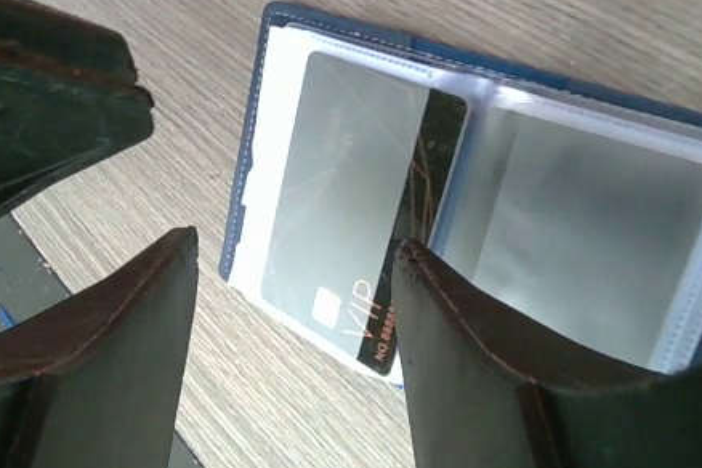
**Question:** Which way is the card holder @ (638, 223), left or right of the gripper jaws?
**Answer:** Right.

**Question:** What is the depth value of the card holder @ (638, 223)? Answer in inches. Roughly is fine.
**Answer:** 6 inches.

